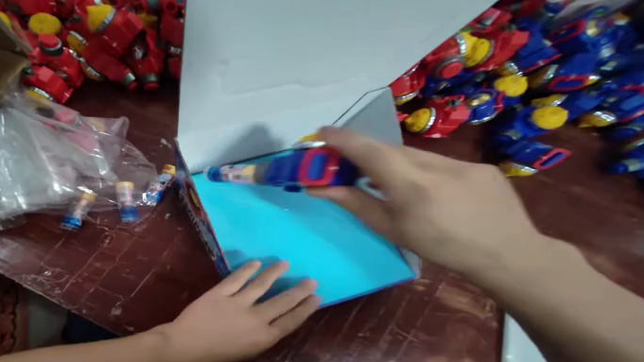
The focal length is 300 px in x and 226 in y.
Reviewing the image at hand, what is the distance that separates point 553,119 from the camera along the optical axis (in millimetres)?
584

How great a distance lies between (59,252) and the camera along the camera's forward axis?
10.37 inches

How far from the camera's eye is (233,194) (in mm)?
348

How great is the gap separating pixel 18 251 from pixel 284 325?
0.33 m

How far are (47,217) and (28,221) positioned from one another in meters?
0.03

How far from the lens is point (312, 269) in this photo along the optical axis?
33.1 centimetres

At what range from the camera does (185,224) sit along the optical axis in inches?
13.70

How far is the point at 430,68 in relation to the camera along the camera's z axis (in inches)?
19.84

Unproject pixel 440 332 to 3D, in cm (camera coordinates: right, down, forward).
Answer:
(14.7, 25.4, 42.7)

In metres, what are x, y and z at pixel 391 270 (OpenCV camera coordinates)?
(0.076, 0.131, 0.370)

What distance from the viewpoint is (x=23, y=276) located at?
9.07 inches

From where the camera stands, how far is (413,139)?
56.0 centimetres

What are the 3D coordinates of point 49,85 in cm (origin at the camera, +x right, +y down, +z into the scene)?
(-32.3, -17.2, 31.6)

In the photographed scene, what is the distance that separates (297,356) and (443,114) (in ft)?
1.47

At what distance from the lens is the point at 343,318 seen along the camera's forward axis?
0.38 meters

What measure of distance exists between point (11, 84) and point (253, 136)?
1.030 feet
